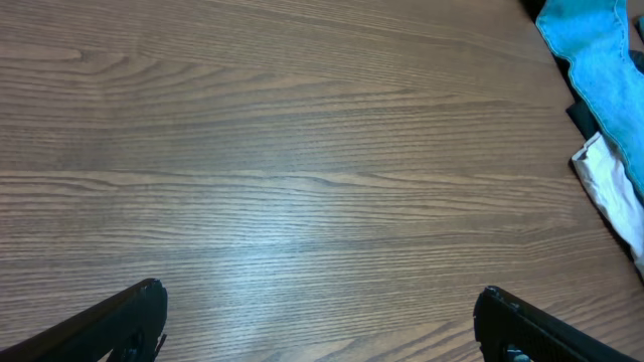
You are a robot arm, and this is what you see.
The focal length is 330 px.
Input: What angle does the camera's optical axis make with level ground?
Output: roughly 62°
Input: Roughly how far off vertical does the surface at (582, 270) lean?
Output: roughly 90°
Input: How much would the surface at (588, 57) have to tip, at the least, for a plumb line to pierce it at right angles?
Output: roughly 12°
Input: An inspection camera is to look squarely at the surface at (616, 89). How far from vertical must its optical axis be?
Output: roughly 19°
